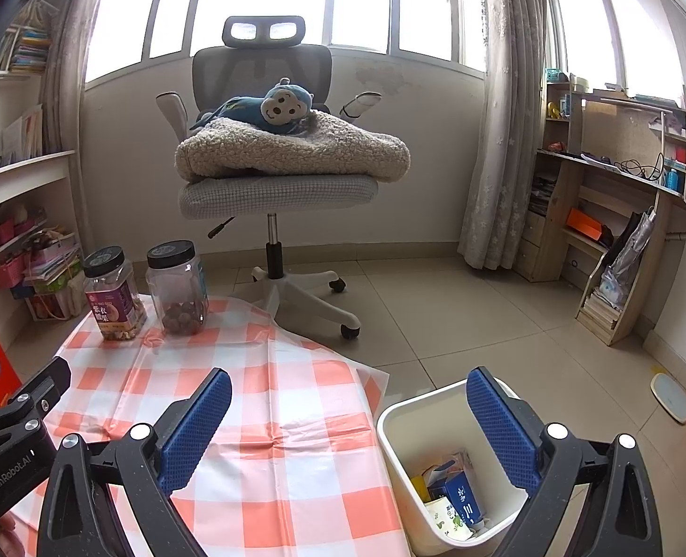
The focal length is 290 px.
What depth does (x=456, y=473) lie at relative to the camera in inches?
15.05

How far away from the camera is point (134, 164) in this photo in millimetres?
1024

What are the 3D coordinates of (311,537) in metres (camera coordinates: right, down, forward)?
(-0.034, 0.253, 0.198)

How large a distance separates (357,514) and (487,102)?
5.058 ft

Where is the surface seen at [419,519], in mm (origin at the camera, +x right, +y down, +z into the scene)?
(80, 255, 220)

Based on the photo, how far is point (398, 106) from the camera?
1.208m

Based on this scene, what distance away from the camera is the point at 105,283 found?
0.394 m

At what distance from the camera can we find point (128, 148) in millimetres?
981

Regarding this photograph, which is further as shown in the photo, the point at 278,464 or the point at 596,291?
the point at 596,291

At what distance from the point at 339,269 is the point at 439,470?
3.567 ft

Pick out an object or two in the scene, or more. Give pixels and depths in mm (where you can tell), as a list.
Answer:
- white trash bin (399, 447)
- blue carton (461, 495): 349 mm
- checked tablecloth (275, 407): 356 mm

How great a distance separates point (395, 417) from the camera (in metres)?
0.361

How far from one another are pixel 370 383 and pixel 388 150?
0.517 m

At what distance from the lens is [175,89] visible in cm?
94.2

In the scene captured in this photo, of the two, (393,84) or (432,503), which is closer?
(432,503)

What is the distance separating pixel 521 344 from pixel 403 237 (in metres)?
0.835

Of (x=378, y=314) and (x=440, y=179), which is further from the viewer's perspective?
(x=440, y=179)

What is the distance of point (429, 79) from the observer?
1.161m
